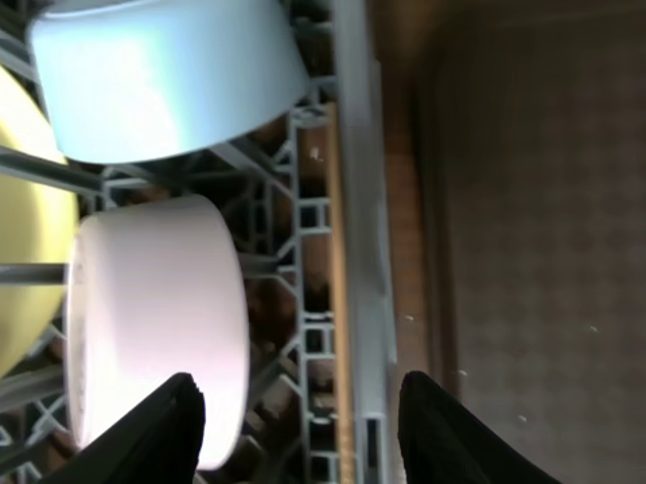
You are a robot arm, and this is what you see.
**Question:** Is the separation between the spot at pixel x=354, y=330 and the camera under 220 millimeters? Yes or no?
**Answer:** yes

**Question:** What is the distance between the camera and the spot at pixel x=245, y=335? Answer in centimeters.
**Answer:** about 14.6 centimeters

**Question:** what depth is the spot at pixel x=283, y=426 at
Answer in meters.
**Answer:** about 0.070 meters

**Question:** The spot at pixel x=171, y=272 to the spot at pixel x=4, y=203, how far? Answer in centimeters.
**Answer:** about 13.8 centimeters

